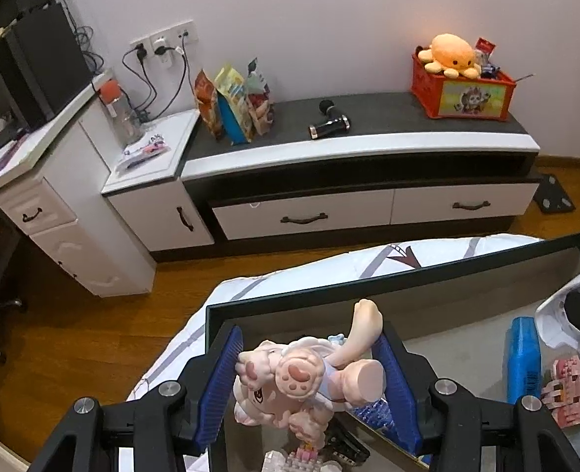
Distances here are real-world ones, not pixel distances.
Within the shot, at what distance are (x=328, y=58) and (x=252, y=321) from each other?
3.317ft

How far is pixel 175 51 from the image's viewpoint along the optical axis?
0.860 m

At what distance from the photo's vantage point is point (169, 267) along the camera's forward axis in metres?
1.186

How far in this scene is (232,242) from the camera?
1114 millimetres

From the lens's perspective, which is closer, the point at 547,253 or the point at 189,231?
the point at 547,253

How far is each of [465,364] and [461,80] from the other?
2.989 feet

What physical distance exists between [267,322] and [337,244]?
95.9cm

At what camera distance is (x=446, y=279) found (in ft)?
0.557

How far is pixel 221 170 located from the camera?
0.852m

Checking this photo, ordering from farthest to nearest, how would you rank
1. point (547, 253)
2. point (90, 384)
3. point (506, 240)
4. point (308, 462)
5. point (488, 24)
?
point (90, 384) > point (488, 24) > point (506, 240) > point (547, 253) > point (308, 462)

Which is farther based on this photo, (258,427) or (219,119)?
(219,119)

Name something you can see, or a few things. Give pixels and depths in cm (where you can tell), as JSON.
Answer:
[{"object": "TV cabinet", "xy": [361, 157], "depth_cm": 80.9}, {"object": "glass table", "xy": [460, 266]}]

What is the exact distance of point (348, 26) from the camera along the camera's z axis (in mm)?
824

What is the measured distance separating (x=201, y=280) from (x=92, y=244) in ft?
1.450

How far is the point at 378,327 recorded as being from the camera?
10.2cm

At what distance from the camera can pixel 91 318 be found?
109.0 centimetres

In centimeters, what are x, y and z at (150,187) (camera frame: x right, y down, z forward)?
(-43.0, -15.3, 86.7)

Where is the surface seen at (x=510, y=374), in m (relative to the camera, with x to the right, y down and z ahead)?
(0.144, 0.089, 0.146)
